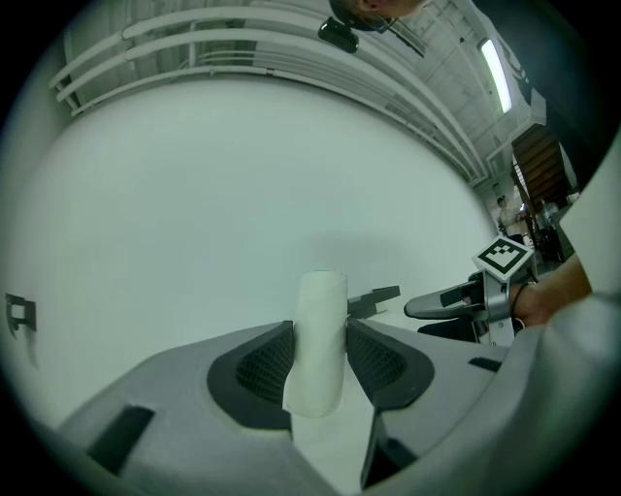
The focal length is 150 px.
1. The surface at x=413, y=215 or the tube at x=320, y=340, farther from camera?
surface at x=413, y=215
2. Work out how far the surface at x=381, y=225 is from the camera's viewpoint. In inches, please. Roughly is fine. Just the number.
18
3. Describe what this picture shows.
A fisheye view shows your gripper holding a white cylindrical item in front of a large plain white surface, with another gripper held by a person's hand on the right and white pipes near the ceiling.
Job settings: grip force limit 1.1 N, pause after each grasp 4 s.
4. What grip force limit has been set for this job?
The grip force limit is 1.1 N.
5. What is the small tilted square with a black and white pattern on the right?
A fiducial marker tag
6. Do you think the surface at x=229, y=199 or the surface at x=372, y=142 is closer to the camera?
surface at x=229, y=199
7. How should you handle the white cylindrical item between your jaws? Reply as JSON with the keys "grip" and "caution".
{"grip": "hold it gently between both padded jaws", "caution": "avoid squeezing hard enough to dent or crush it"}
